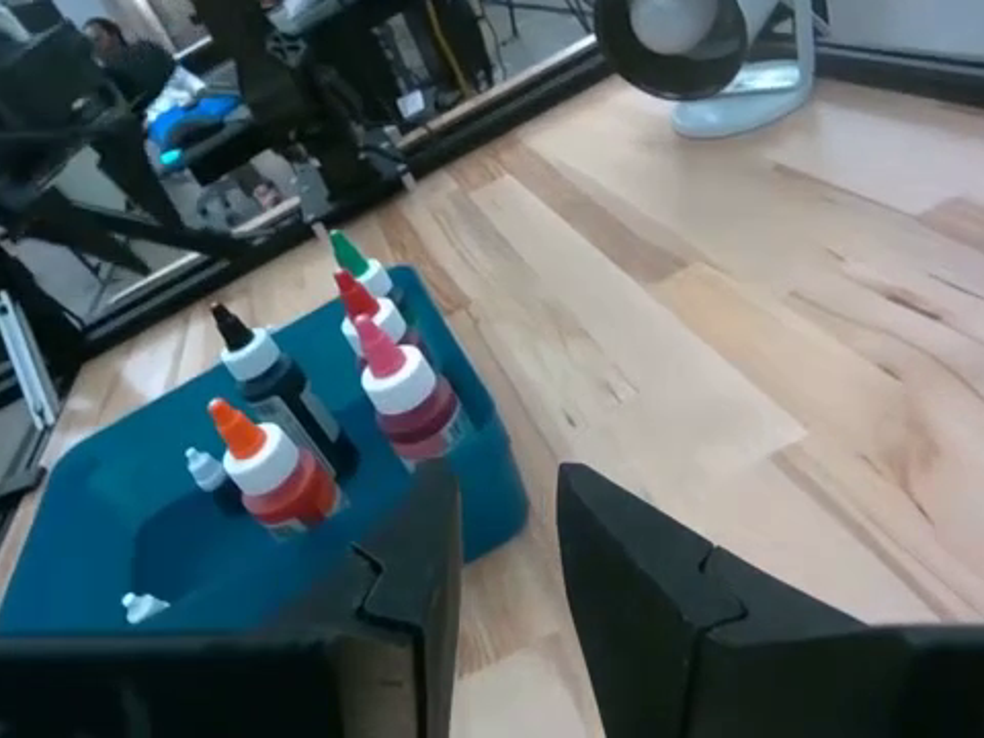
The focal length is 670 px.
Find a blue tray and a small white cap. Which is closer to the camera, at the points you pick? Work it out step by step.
Blue tray: pixel (136, 534), depth ~ 42.2 cm
Small white cap: pixel (398, 390), depth ~ 25.4 cm
Comparison: 25.4 < 42.2
Closer: small white cap
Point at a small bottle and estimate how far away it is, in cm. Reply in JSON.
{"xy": [267, 372], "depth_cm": 33.9}
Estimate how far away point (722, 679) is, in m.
0.056
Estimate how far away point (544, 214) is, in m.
0.529
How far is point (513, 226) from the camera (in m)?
0.536
